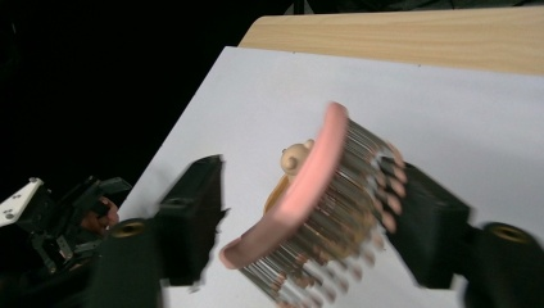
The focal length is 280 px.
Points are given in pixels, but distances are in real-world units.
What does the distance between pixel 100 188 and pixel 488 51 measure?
1.738 ft

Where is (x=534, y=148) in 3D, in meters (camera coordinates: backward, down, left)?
(-0.222, -0.005, -0.210)

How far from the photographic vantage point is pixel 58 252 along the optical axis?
37.4 cm

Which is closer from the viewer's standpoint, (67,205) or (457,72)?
(457,72)

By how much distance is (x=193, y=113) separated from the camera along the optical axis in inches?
21.53

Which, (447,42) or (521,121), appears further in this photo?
(447,42)

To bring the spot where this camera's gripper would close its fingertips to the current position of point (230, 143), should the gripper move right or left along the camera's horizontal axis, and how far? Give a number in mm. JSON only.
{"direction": "left", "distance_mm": 74}

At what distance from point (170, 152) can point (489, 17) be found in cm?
51.6

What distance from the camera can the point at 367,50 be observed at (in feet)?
1.287

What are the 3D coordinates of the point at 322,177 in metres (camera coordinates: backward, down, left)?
(-0.081, 0.007, -0.015)

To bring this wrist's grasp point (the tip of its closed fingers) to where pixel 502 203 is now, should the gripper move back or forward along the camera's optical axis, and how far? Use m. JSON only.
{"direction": "forward", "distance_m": 0.106}

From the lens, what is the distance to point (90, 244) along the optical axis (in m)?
0.349

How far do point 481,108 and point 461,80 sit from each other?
40 mm

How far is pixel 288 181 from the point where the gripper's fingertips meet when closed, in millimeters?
143

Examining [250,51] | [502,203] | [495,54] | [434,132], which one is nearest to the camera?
[502,203]

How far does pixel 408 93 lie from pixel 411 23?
13.0cm

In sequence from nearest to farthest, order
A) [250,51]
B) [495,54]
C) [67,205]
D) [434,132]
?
[434,132] < [495,54] < [67,205] < [250,51]

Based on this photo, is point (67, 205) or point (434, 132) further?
point (67, 205)

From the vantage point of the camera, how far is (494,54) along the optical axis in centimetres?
29.2

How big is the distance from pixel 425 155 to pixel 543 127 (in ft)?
0.284

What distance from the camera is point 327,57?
401 millimetres

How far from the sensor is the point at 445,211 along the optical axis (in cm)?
6.5

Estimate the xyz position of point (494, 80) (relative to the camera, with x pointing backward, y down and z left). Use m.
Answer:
(-0.260, -0.069, -0.210)

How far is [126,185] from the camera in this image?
16.43 inches

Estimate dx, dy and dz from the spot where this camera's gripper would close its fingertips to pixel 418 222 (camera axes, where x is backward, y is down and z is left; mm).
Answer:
(38, 12, -30)

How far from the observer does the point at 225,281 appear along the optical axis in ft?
1.105
